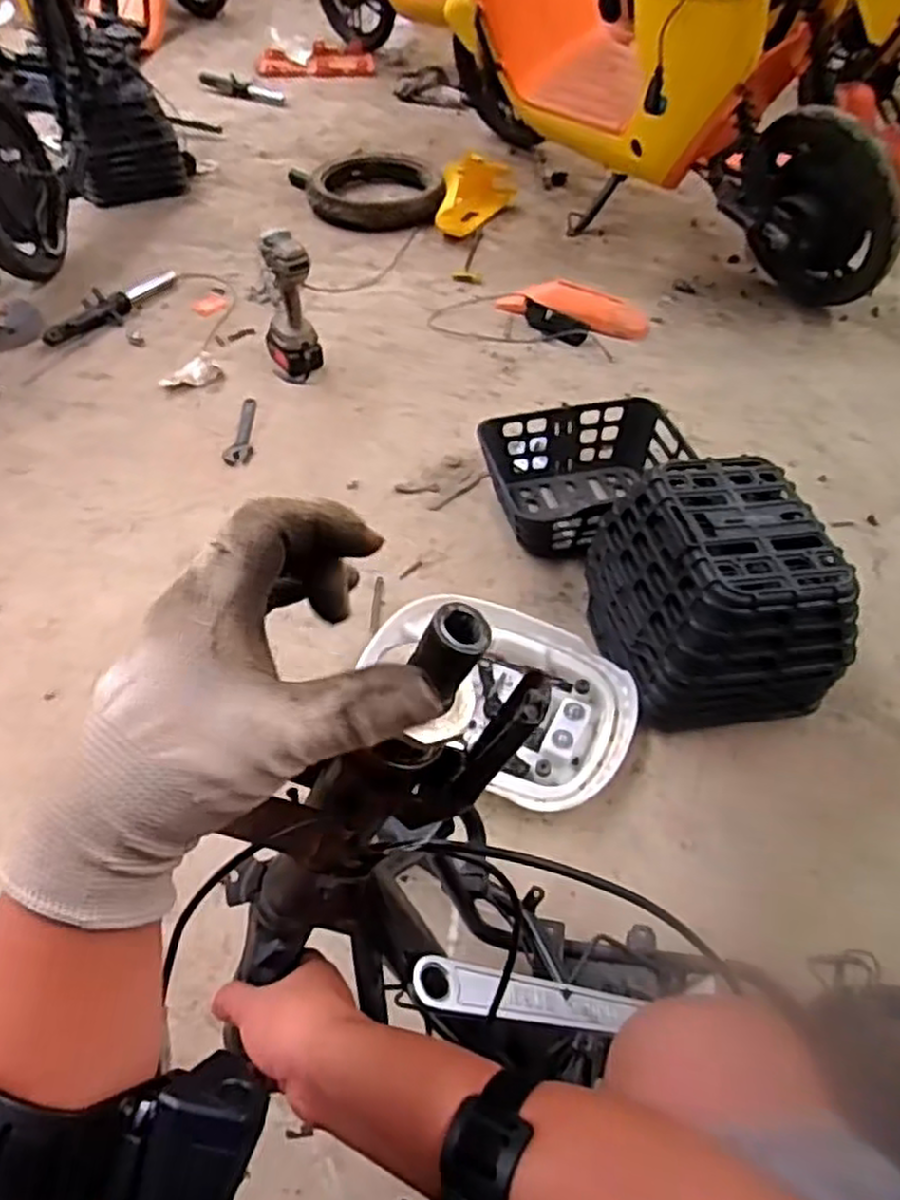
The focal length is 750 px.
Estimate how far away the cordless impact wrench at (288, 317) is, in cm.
148.5
